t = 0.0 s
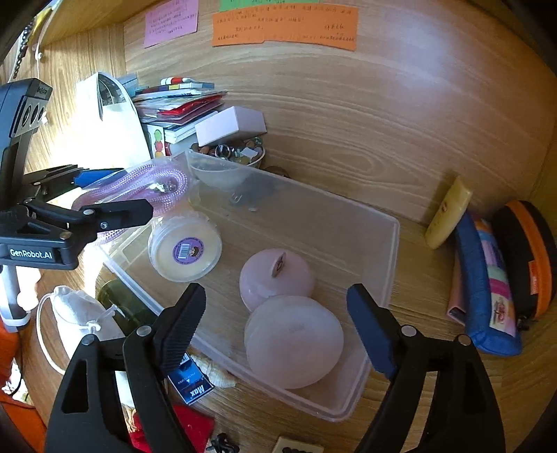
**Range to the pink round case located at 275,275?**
155 millimeters.

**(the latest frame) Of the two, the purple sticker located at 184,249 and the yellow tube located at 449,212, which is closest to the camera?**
The purple sticker.

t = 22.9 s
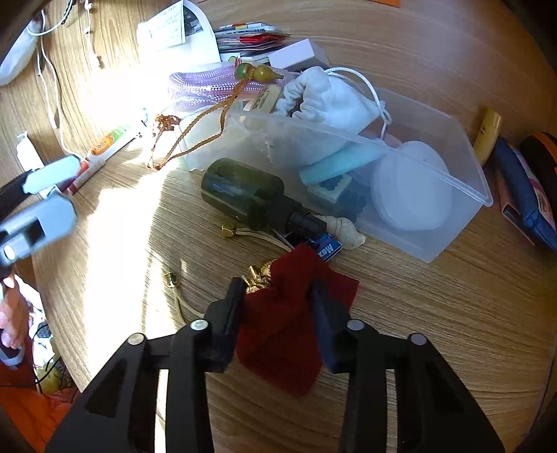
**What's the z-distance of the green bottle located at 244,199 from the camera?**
136 millimeters.

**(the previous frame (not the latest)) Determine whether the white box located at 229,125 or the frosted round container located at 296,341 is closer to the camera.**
The frosted round container.

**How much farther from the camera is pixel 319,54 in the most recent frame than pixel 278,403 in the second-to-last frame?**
106 millimeters.

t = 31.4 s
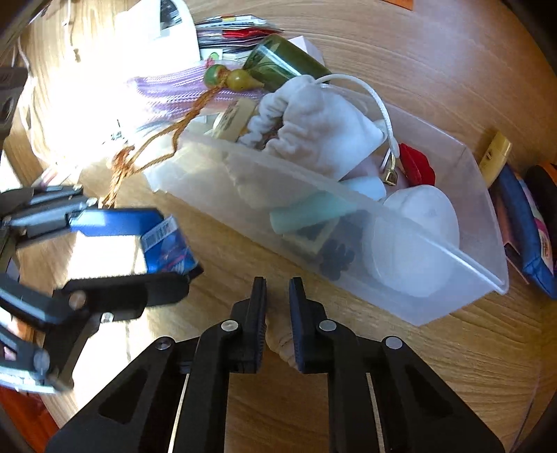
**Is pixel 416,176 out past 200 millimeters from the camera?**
No.

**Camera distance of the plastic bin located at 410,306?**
102 millimeters.

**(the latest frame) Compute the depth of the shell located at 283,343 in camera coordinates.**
104 millimeters.

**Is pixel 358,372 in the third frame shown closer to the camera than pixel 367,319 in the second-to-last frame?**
Yes.

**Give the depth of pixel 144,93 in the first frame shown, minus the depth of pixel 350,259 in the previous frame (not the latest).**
110 millimeters.

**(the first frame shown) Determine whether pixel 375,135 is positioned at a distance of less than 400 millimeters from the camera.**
Yes.

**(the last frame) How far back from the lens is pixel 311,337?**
73 millimeters.

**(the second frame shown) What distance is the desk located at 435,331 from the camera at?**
99 millimeters.

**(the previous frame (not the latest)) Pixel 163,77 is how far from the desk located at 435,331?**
477 millimeters.

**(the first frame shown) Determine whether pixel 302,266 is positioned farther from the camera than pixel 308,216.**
No.

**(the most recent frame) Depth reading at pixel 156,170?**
154 millimeters.

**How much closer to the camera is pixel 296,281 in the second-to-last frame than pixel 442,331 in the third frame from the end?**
49 millimeters.

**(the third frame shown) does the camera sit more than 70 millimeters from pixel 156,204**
Yes.

